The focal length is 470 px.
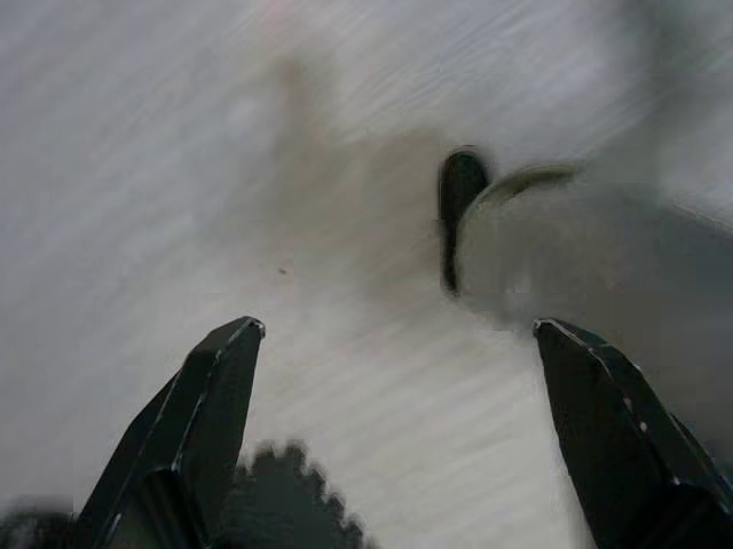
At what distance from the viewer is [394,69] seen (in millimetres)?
578

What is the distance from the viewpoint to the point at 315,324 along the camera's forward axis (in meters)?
0.67

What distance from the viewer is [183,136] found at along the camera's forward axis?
0.63 metres

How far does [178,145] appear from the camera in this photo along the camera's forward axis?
63.4 centimetres

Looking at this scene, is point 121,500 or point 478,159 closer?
point 121,500

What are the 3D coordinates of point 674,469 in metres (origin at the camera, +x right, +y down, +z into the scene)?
(0.044, 0.028, 0.066)

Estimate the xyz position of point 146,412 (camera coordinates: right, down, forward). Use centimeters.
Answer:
(-3.6, 2.3, 7.5)

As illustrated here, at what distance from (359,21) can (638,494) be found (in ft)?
2.00

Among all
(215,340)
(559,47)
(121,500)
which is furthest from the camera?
(559,47)

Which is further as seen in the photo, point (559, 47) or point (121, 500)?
point (559, 47)

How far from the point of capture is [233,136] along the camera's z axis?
0.62 metres

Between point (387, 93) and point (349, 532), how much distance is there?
0.64 meters

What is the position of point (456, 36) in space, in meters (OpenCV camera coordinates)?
(0.107, -0.289, 0.564)

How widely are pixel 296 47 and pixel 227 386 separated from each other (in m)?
0.59

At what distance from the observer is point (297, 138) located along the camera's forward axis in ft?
2.00

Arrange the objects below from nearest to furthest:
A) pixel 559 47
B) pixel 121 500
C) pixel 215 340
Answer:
1. pixel 121 500
2. pixel 215 340
3. pixel 559 47

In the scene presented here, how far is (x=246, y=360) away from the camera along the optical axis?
9.9 cm

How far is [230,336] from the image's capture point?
0.10 meters

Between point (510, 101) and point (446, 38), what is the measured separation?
0.11 metres

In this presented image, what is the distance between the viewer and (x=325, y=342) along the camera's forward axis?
0.68 metres

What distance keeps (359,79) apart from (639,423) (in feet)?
1.91

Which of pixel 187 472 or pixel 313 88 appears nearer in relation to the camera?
pixel 187 472
